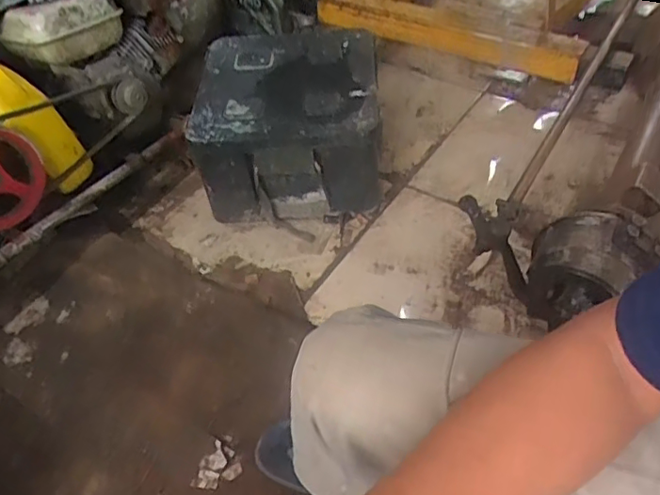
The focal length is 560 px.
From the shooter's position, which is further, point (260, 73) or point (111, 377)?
point (260, 73)

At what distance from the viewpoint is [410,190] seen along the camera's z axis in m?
1.20

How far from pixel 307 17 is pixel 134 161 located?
0.56m

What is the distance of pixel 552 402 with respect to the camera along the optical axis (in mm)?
296

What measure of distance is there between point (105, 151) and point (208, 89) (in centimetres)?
26.9

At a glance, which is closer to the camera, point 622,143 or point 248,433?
point 248,433

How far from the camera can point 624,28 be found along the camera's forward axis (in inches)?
42.90

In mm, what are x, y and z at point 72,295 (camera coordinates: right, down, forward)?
(-483, 91, 1059)

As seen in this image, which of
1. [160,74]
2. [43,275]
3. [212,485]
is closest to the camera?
[212,485]

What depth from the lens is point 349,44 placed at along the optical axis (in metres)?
1.13

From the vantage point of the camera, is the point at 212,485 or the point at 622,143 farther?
the point at 622,143

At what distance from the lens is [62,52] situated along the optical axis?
3.381ft

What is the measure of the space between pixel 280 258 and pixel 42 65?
1.851 ft

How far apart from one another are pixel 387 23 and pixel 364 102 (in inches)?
12.31

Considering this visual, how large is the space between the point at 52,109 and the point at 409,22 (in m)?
0.71

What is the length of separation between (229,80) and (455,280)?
1.890ft

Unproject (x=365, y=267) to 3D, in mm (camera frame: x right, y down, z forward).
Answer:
(70, 39, 1102)

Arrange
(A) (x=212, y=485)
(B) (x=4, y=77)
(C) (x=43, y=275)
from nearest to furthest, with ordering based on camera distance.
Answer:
(A) (x=212, y=485) < (B) (x=4, y=77) < (C) (x=43, y=275)

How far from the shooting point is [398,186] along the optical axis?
47.72 inches

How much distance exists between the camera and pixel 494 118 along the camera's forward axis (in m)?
1.33

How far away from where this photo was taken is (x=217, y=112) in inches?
41.08

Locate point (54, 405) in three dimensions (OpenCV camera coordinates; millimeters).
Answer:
(-461, 263, 941)

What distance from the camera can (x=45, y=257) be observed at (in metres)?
1.09
